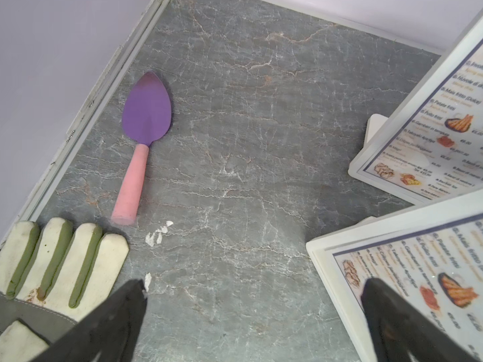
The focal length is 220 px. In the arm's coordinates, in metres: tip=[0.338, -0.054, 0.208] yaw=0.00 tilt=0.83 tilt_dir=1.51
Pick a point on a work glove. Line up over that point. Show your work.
Work glove: at (58, 266)
Spot straight below the gripper: (238, 267)
Error right in the image ~ -0.217 m
Error up in the image ~ 0.002 m
Image right, in the arm's axes = (cos(yaw), sin(yaw)) = (cos(0.00), sin(0.00)) = (1.000, 0.000)
Image up, in the arm's axes = (-sin(yaw), cos(yaw)) = (0.000, 1.000)
Move = error right * image right + error up * image up = -0.217 * (1.000, 0.000) + 0.002 * (0.000, 1.000) = (-0.217, 0.002) m
Goal = tip + move = (0.338, -0.054) + (-0.217, 0.002) = (0.121, -0.052) m
Length of the move = sqrt((-0.217)**2 + 0.002**2) = 0.217 m
Lined up to begin with (within 0.02 m)? 0.217 >= 0.02, so no
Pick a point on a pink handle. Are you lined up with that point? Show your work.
Pink handle: at (131, 185)
Spot straight below the gripper: (238, 267)
Error right in the image ~ -0.135 m
Error up in the image ~ 0.090 m
Image right, in the arm's axes = (cos(yaw), sin(yaw)) = (cos(0.00), sin(0.00)) = (1.000, 0.000)
Image up, in the arm's axes = (-sin(yaw), cos(yaw)) = (0.000, 1.000)
Move = error right * image right + error up * image up = -0.135 * (1.000, 0.000) + 0.090 * (0.000, 1.000) = (-0.135, 0.090) m
Goal = tip + move = (0.338, -0.054) + (-0.135, 0.090) = (0.203, 0.036) m
Length of the move = sqrt((-0.135)**2 + 0.090**2) = 0.162 m
Lined up (within 0.02 m)? 0.162 >= 0.02, so no
